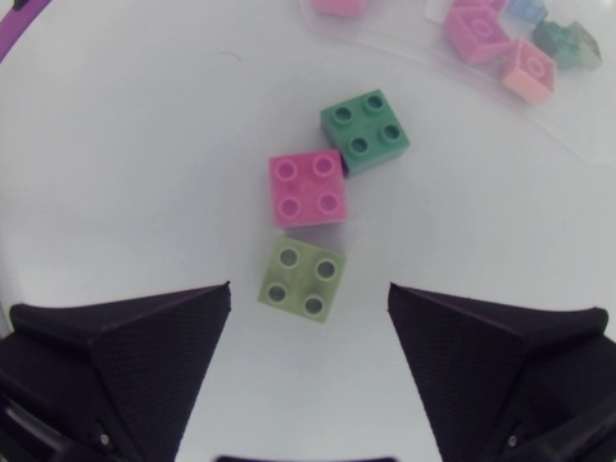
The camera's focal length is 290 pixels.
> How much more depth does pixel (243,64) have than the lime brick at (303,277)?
approximately 2.5 cm
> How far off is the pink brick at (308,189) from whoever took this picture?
approximately 12.3 cm
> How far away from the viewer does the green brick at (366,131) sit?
approximately 12.3 cm
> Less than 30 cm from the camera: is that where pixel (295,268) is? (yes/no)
yes
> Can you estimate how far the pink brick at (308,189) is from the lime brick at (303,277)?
approximately 3.7 cm
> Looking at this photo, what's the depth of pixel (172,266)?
approximately 14.5 cm
